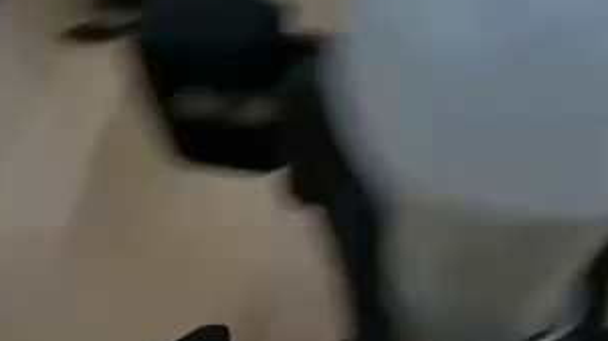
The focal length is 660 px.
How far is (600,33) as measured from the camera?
0.262 feet

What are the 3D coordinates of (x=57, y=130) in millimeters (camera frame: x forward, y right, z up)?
(353, -128, 20)

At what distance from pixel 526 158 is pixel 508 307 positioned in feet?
0.133

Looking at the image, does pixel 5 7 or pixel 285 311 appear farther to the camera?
pixel 5 7

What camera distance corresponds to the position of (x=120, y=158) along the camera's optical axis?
32.8 centimetres

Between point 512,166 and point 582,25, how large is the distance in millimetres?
19

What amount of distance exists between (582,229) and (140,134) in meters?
0.280

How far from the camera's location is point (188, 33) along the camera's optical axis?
0.163 meters

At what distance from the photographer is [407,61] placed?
0.285 feet

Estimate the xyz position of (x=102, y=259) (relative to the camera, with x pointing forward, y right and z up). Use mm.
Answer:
(268, -81, -36)

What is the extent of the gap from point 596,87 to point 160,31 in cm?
11.2

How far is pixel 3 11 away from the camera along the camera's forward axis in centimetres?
49.1

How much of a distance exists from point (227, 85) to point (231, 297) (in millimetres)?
104

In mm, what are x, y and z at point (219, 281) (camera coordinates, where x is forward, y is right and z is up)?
(255, -33, -43)

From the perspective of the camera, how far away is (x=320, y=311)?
0.239 metres

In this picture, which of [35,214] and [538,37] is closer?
[538,37]

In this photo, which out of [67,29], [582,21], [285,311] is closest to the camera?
[582,21]

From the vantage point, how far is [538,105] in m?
0.083

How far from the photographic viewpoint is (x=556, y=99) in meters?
0.083

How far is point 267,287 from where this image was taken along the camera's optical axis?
25.1 cm

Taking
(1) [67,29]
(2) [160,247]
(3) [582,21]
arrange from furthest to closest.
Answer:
(1) [67,29], (2) [160,247], (3) [582,21]

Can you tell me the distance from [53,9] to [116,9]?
5.0 centimetres

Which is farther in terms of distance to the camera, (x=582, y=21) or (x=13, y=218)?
(x=13, y=218)
